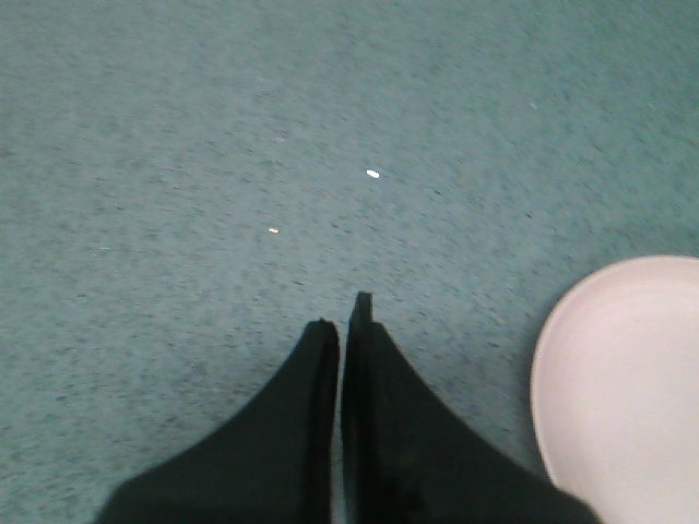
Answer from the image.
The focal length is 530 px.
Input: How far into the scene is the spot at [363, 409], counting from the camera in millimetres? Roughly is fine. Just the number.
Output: 93
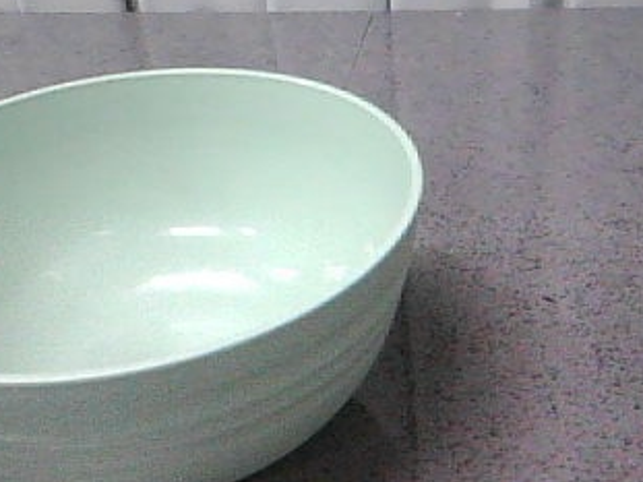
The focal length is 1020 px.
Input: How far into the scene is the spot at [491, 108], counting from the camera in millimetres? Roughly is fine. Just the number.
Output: 599
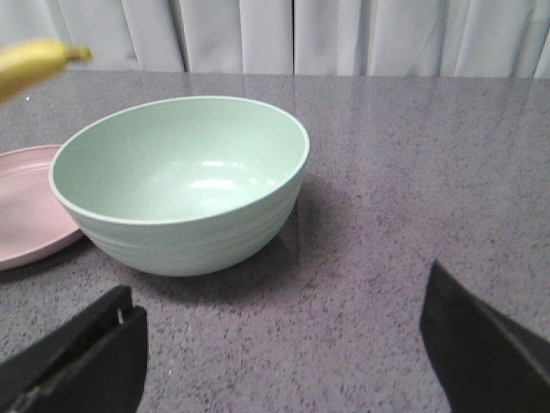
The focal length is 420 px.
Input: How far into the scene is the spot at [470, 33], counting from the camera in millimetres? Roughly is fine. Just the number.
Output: 656
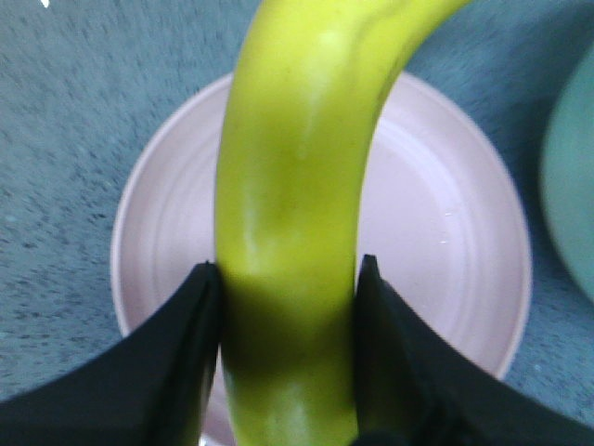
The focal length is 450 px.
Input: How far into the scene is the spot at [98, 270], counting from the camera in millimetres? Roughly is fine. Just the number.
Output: 228
